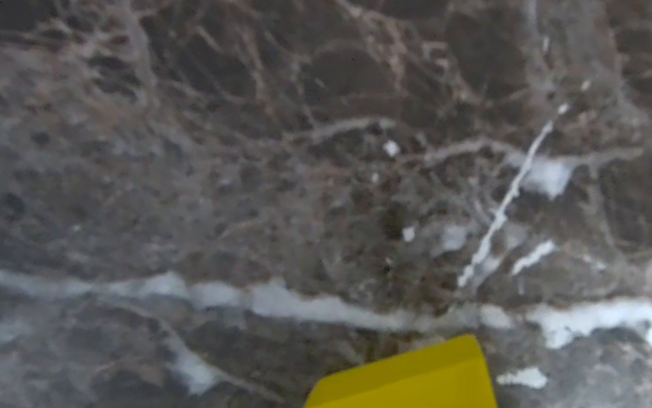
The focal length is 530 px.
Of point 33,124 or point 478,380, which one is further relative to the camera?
point 33,124

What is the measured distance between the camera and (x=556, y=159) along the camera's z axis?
0.09m

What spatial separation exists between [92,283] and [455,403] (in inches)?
2.64

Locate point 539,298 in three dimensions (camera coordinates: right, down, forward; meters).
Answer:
(0.039, 0.016, 0.089)

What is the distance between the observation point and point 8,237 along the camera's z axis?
0.10 m

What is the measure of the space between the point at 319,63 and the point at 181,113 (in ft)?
0.08

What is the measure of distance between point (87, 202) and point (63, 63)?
22mm

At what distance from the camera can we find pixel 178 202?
99 millimetres

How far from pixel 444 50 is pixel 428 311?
0.04 m

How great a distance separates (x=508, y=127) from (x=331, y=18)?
0.03 meters

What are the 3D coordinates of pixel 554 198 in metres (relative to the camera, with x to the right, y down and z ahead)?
(0.040, -0.001, 0.089)

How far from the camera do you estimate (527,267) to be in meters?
0.09

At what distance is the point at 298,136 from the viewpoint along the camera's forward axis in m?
0.10

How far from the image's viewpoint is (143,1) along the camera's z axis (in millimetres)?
100

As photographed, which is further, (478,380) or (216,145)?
(216,145)

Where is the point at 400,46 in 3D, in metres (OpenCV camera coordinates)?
(0.013, -0.024, 0.093)

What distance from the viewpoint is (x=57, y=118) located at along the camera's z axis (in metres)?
0.10

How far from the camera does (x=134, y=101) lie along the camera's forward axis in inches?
3.94

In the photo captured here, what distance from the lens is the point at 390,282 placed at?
0.09m
